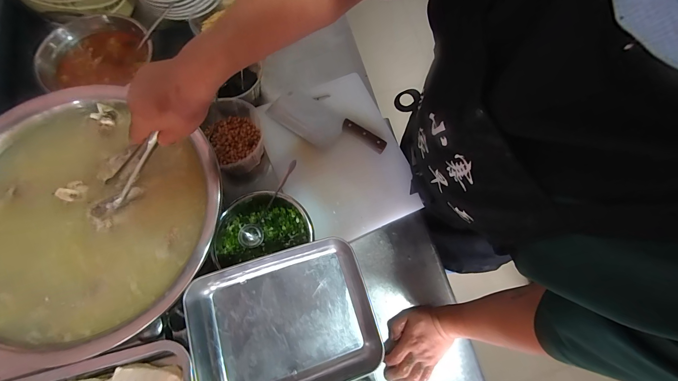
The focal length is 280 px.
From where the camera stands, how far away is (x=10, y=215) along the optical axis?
447 mm

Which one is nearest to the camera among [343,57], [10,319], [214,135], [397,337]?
[10,319]

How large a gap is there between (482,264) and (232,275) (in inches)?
22.05

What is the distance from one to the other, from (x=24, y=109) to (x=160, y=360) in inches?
18.49

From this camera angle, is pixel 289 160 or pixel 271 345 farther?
pixel 289 160

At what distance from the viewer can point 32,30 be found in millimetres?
690

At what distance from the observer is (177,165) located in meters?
0.48

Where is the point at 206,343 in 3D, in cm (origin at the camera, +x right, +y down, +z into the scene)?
(-19.5, 22.5, 42.0)

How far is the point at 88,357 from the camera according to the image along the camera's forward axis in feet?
1.25

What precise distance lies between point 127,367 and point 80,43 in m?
0.68

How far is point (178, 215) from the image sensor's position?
1.505ft

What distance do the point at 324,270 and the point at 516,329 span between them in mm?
274

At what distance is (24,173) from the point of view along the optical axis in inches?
18.27

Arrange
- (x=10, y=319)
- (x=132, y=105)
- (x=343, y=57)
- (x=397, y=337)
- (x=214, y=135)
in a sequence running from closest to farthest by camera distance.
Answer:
(x=132, y=105), (x=10, y=319), (x=397, y=337), (x=214, y=135), (x=343, y=57)

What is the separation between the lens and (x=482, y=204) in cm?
30.8

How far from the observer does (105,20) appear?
0.64m

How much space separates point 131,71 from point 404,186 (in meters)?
0.67

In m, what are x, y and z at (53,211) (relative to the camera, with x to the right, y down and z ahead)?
(-0.458, 0.034, 0.458)

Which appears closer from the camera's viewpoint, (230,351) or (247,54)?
(247,54)

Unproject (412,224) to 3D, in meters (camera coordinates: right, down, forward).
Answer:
(0.166, 0.077, 0.643)

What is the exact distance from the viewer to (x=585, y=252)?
20.7 centimetres

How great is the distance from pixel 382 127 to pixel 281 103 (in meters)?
0.26

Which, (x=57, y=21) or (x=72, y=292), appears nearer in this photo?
(x=72, y=292)
